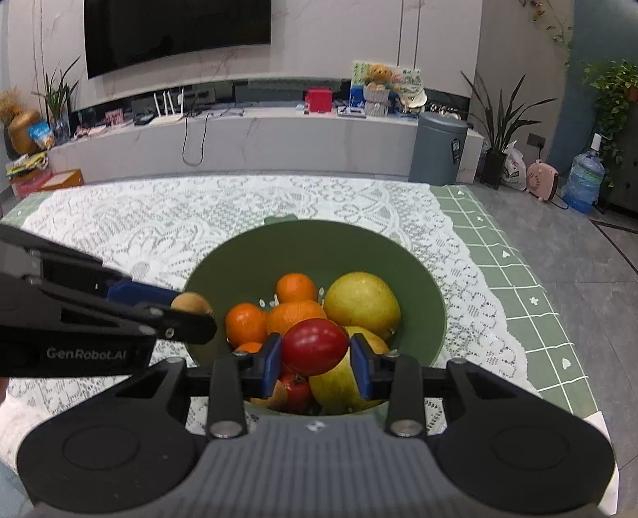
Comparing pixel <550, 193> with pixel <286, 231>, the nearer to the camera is pixel <286, 231>.
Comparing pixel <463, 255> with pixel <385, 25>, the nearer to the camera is pixel <463, 255>.
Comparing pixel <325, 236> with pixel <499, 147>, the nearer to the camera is pixel <325, 236>.
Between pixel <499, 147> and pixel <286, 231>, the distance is one hundred eighty-two centimetres.
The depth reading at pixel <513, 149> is one hundred fifty-eight centimetres.
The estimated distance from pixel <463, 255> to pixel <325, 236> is twenty-two centimetres.
